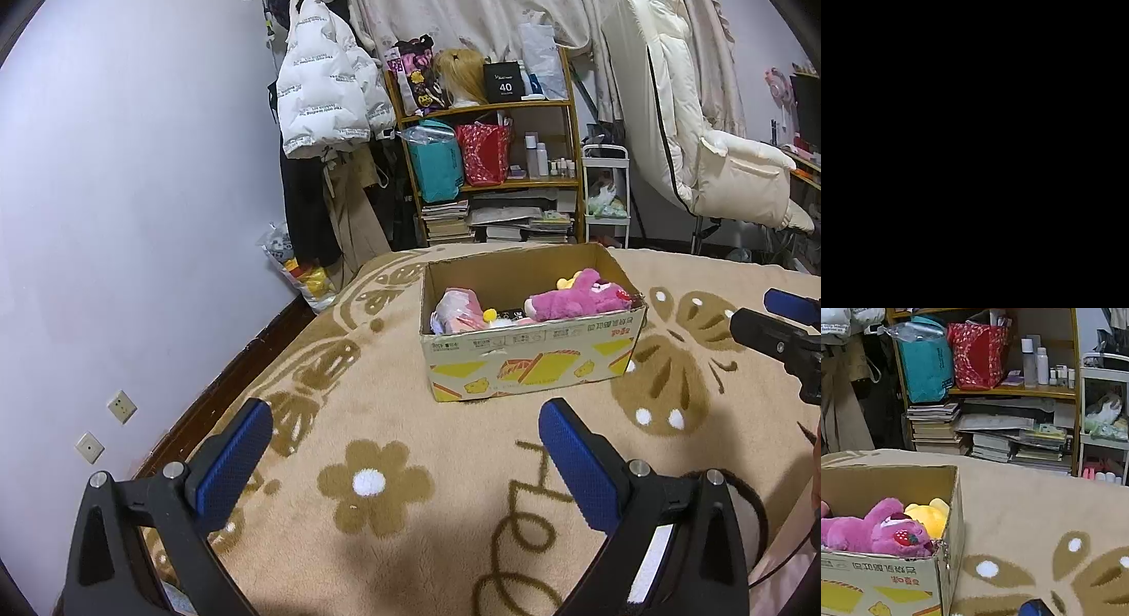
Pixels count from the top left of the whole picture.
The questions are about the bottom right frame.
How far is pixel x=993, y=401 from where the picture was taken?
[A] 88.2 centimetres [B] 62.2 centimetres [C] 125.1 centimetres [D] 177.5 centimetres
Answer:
C
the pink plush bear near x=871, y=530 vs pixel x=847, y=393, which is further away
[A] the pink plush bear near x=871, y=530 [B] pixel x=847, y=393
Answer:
B
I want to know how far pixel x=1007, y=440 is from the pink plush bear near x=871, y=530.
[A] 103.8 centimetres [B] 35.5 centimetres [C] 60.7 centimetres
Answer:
A
